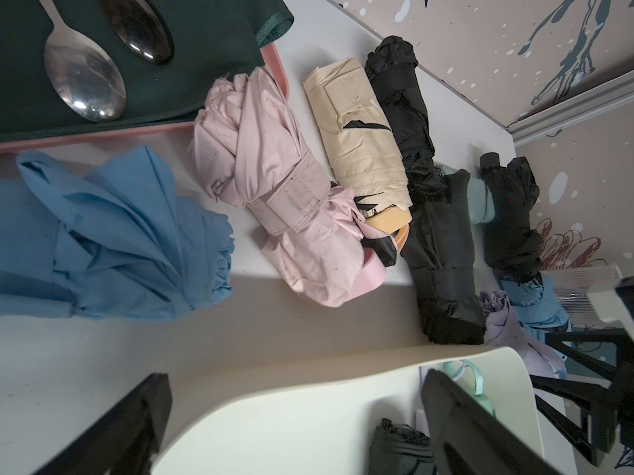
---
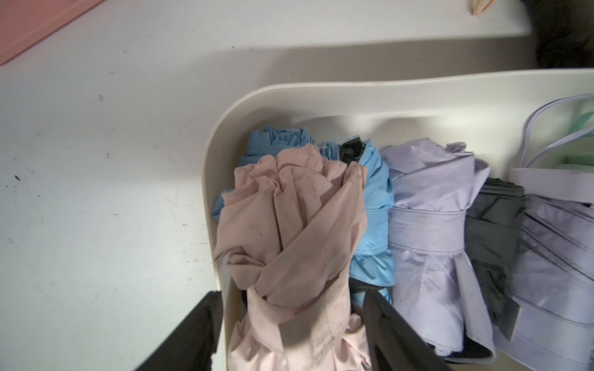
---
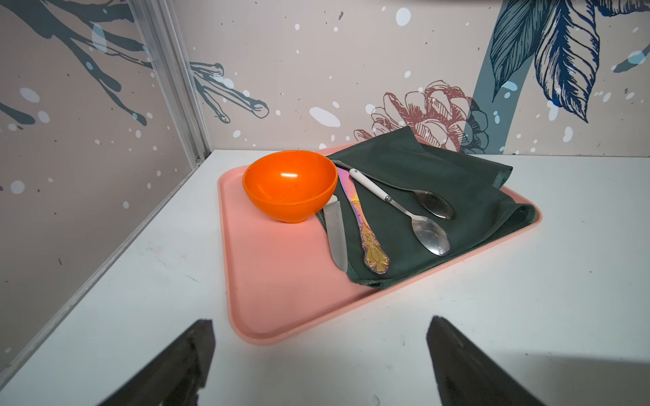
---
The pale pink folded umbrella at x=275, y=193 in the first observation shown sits 18cm from the camera.
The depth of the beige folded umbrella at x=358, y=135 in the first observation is 26cm.
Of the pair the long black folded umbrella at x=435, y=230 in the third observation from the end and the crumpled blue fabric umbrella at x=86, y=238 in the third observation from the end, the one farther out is the long black folded umbrella.
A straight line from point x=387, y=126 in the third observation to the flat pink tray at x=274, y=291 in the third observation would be 36cm long.
